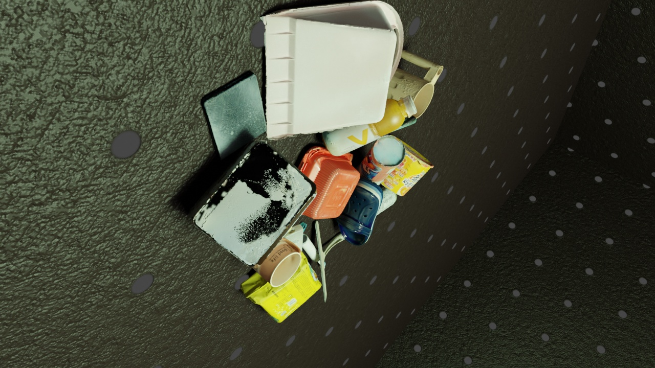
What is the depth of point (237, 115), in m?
0.723
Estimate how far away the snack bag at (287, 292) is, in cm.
110.6
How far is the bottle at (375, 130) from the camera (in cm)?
92.6
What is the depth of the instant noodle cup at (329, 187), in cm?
100.6
